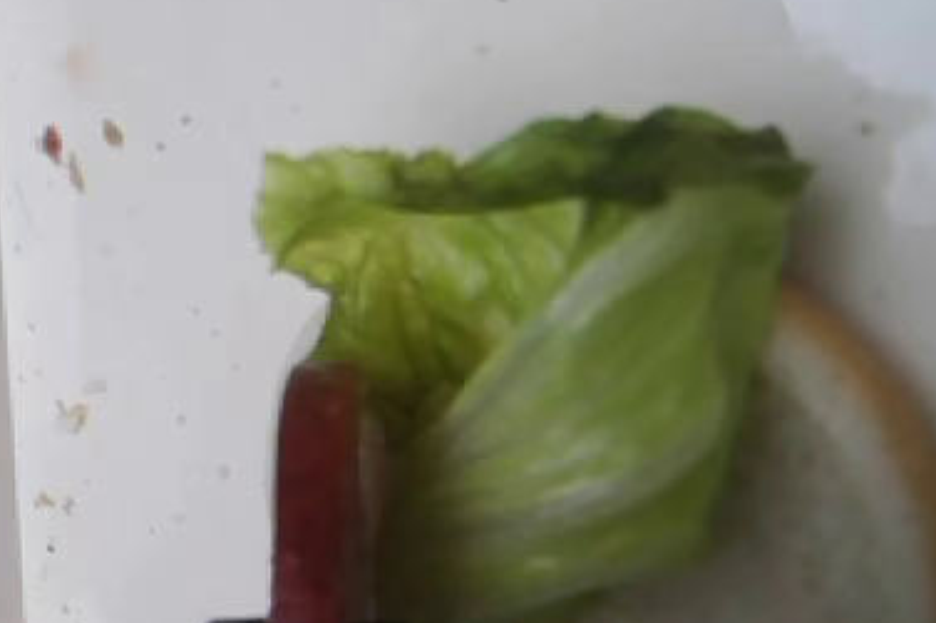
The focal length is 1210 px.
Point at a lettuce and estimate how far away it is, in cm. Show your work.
Position in the image: (549, 313)
Opposite edges: (523, 130), (582, 590)
Size in the image = √((582 − 523)² + (590 − 130)²) = 464 px
Actual size ≈ 4.4 cm
Depth = focal length × actual size / size in the image = 1210 × 4.4 / 464 = 11.5 cm
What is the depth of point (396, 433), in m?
0.13
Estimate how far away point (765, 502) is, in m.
0.13
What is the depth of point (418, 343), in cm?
13.2
